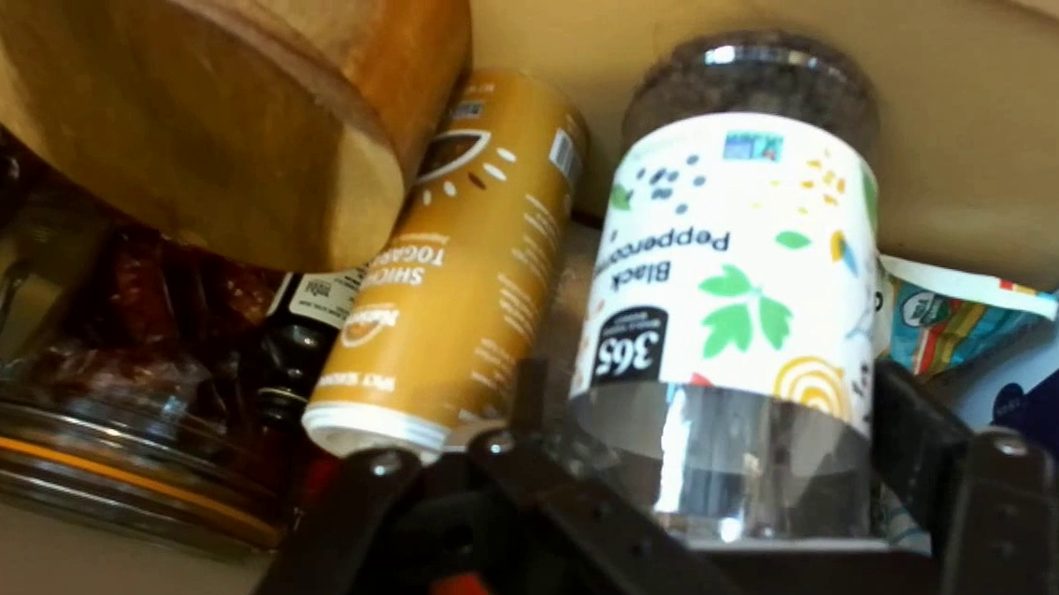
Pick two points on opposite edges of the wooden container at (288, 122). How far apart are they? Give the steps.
Real size ≈ 9.5 cm
Edges: (16, 135), (430, 135)
Size in the image = 430 − 16 = 414 px
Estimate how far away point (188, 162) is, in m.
0.155
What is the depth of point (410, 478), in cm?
11.0
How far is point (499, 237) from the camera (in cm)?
17.5
